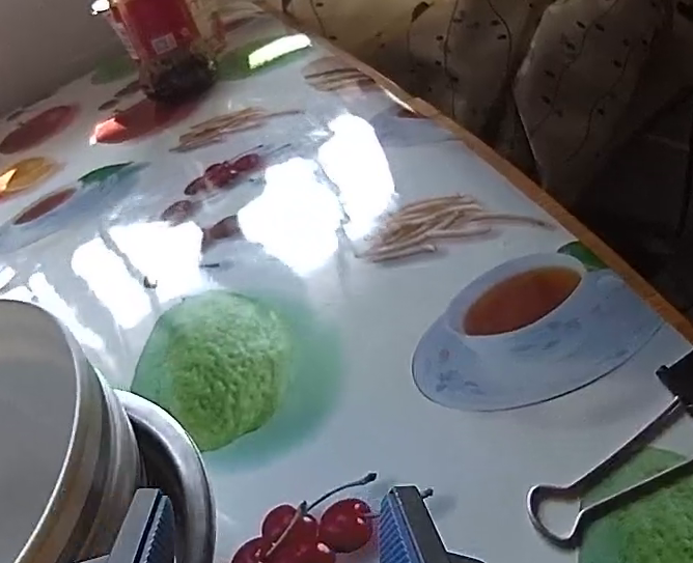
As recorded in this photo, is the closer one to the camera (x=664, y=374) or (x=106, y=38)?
(x=664, y=374)

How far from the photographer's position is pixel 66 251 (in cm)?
36.1

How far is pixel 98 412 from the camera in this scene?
13.3cm

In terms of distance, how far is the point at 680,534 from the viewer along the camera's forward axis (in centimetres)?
15.6

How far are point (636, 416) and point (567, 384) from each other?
0.088ft

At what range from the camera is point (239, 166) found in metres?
0.38

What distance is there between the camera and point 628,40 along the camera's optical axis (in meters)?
0.49

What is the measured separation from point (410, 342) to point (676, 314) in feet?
0.34

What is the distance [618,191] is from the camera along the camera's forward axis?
24.63 inches

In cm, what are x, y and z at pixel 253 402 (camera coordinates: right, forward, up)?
(-3.5, 23.6, -4.6)

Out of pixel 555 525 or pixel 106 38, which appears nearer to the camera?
pixel 555 525

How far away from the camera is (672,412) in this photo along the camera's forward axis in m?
0.19

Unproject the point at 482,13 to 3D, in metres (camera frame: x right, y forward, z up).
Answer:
(0.128, 0.539, 0.244)

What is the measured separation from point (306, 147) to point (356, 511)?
234mm

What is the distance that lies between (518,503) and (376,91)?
292 millimetres

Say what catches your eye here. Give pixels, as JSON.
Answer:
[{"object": "metal bowl", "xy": [185, 497]}]

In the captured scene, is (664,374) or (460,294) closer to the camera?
(664,374)

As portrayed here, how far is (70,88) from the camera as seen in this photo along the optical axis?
0.63 meters
